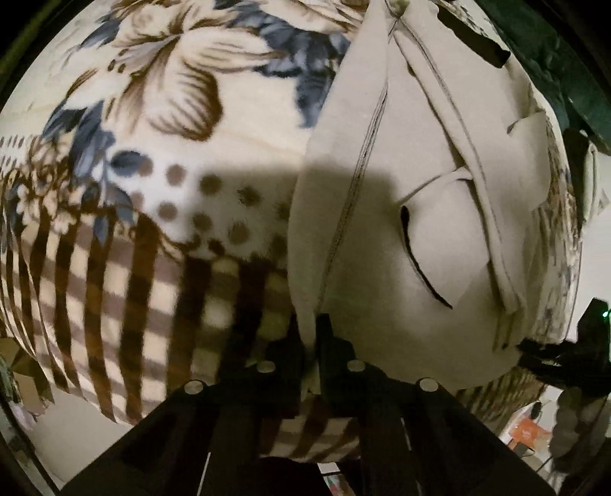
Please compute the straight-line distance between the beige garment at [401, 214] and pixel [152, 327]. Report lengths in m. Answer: Approximately 0.141 m
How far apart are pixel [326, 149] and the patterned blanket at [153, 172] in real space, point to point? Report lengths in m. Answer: Approximately 0.083 m
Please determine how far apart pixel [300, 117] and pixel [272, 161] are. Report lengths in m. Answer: Approximately 0.028 m
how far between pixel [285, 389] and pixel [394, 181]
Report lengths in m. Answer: Approximately 0.109 m
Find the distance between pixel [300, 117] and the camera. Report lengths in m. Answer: Approximately 0.099 m
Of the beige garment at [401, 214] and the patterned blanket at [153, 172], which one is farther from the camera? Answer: The beige garment
